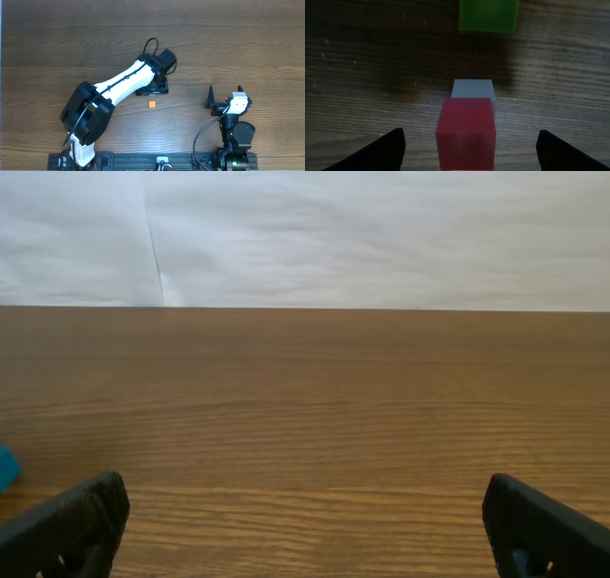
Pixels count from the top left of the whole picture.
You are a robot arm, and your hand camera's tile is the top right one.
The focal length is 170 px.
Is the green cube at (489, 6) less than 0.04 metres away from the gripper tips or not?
no
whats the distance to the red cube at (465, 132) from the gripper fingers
0.027 metres
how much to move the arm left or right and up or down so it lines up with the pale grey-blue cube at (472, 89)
0.001 metres to the right and 0.021 metres up
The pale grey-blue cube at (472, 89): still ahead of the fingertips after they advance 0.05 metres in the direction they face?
no
